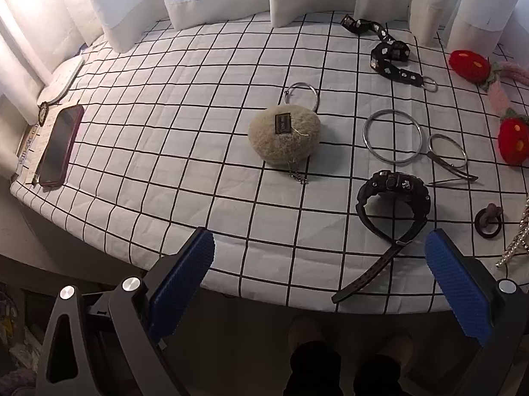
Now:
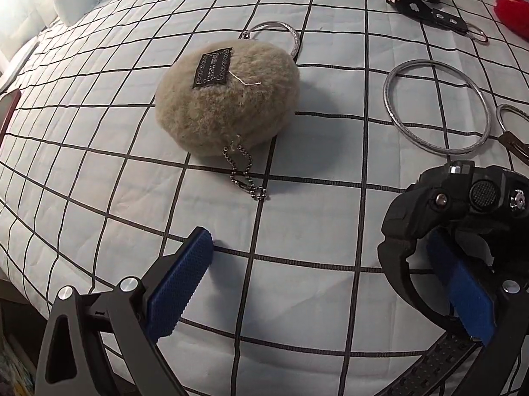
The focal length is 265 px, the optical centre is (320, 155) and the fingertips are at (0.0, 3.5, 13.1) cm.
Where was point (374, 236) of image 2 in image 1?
[354, 200]
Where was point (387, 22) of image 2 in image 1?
[370, 82]
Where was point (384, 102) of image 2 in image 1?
[363, 136]
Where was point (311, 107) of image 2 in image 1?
[325, 139]
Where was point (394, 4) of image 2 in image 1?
[375, 69]
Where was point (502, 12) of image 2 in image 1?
[453, 63]
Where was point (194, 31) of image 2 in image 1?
[250, 83]
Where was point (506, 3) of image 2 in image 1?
[456, 57]
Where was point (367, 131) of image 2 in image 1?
[353, 152]
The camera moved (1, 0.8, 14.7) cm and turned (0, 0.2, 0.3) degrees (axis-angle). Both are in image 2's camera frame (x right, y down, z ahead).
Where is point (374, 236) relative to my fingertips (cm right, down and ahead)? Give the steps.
Same point in image 1: (354, 200)
Lens distortion: too large to triangulate
Depth by eye ≈ 11.1 cm
Right of the camera ≈ 2.4 cm
Down from the camera ≈ 3.6 cm
Offset = (right, down, depth) - fingertips = (2.4, 3.6, 11.1) - (0.0, 3.5, 13.1) = (2.4, 0.1, -2.0) cm
Would the fingertips close on that exact spot? maybe
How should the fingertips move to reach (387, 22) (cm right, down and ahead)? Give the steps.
Same point in image 1: (370, 82)
Lens distortion: too large to triangulate
Depth by eye ≈ 18.3 cm
Right of the camera ≈ 5.3 cm
Down from the camera ≈ -10.4 cm
Offset = (right, down, depth) - fingertips = (5.3, -10.4, 18.3) - (0.0, 3.5, 13.1) = (5.3, -13.9, 5.2) cm
Would the fingertips close on that exact spot? no
